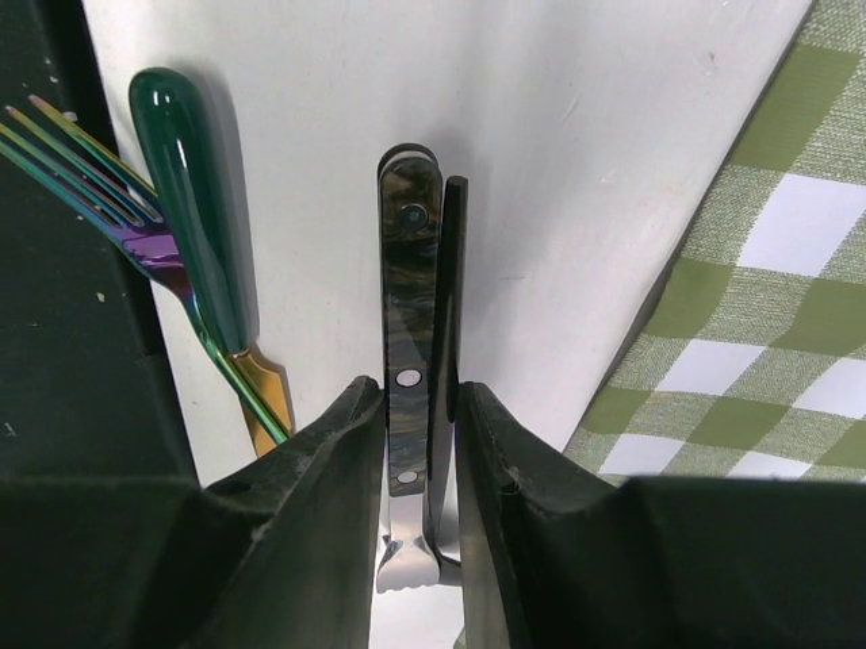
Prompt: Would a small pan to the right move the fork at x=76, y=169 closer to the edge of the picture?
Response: yes

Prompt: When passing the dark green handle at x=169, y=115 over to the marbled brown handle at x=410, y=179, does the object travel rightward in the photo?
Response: yes

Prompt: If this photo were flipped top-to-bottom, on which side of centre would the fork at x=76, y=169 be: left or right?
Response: left

